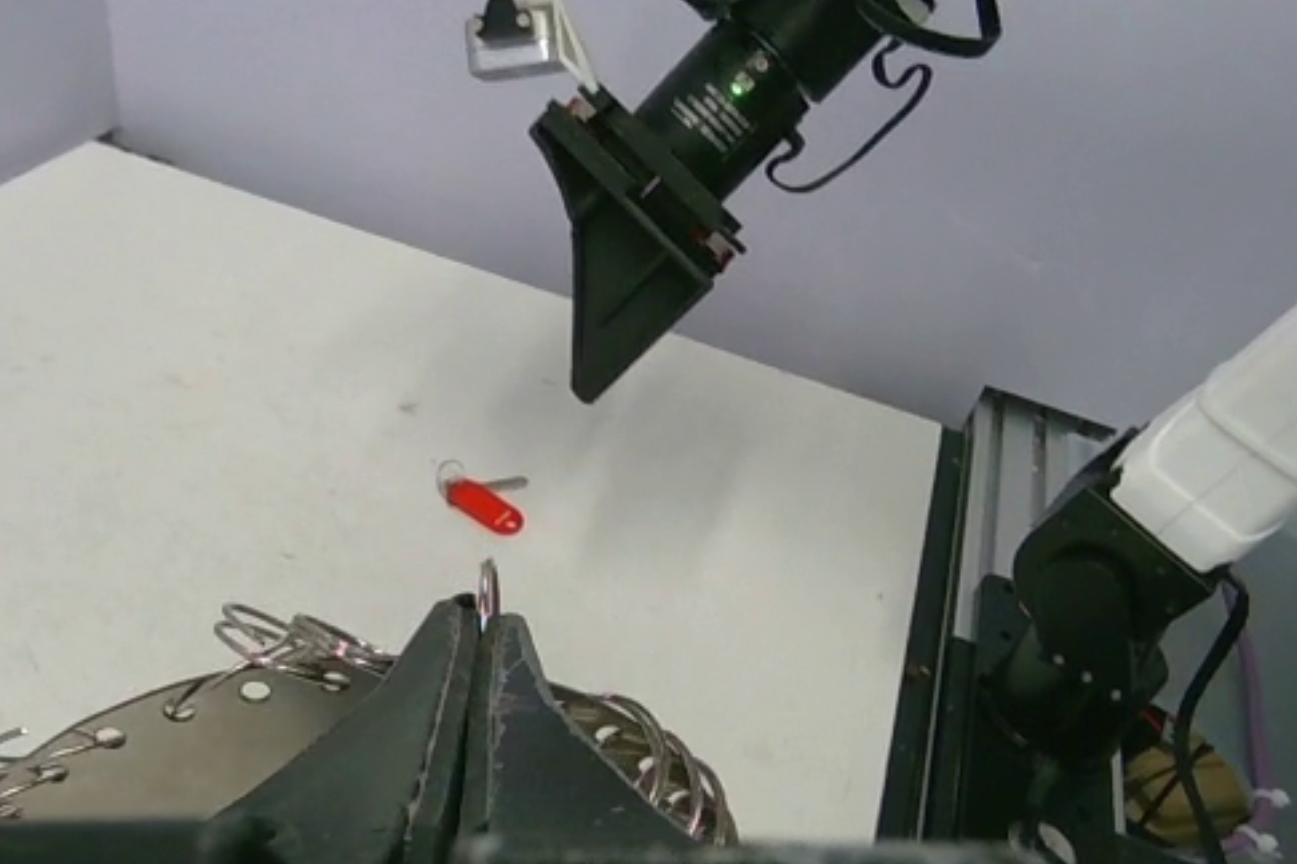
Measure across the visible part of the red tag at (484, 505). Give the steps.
Actual span ≈ 4.8 cm
Endpoints: (449, 483), (519, 527)
Apparent span = √((519 − 449)² + (527 − 483)²) = 83 px
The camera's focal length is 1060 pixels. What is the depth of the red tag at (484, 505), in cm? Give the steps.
Depth = focal length × actual span ÷ apparent span = 1060 × 4.8 ÷ 83 = 61.3 cm
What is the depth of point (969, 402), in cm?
75.6
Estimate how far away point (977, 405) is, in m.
0.742
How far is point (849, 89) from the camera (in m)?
0.667
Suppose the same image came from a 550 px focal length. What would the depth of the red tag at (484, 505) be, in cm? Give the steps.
Depth = focal length × actual span ÷ apparent span = 550 × 4.8 ÷ 83 = 31.8 cm
